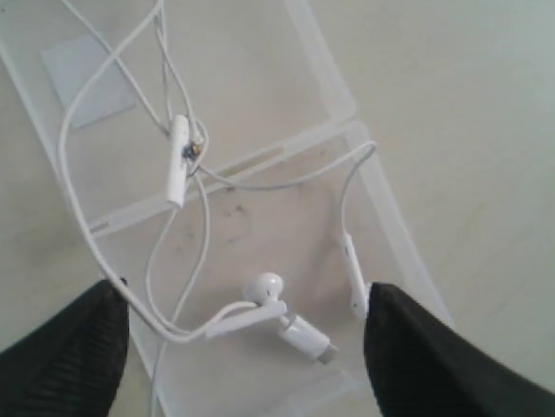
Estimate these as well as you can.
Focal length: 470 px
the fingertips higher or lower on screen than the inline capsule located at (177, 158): lower
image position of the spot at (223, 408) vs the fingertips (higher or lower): lower
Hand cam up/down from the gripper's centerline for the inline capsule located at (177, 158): up
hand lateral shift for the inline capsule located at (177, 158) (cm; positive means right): -2.6
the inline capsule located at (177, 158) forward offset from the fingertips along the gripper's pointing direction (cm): 4.9
